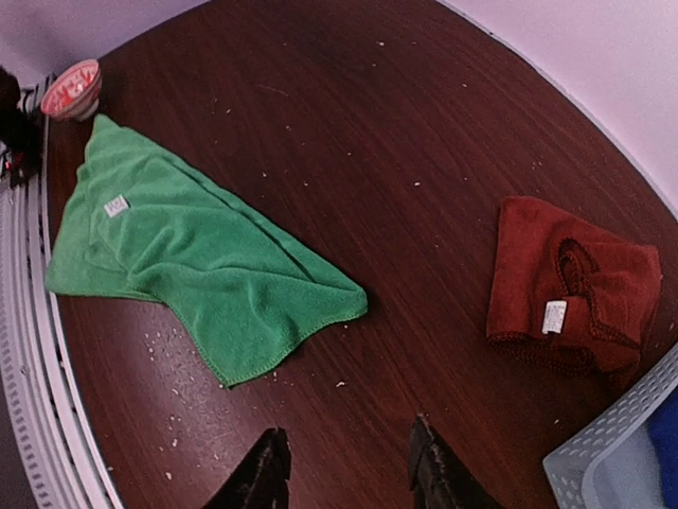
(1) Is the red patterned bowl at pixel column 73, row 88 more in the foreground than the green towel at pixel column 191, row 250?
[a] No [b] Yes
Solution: a
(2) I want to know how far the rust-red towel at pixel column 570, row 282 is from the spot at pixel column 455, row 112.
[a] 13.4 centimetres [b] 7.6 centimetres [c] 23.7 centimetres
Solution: c
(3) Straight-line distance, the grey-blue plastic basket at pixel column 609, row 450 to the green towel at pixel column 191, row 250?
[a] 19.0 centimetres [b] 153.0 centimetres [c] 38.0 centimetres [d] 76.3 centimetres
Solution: c
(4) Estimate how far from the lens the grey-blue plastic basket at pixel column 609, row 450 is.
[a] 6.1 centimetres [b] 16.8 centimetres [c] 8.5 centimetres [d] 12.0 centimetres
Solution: b
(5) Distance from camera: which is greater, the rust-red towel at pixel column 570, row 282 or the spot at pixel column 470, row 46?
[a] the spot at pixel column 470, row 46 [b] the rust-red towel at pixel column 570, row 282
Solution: a
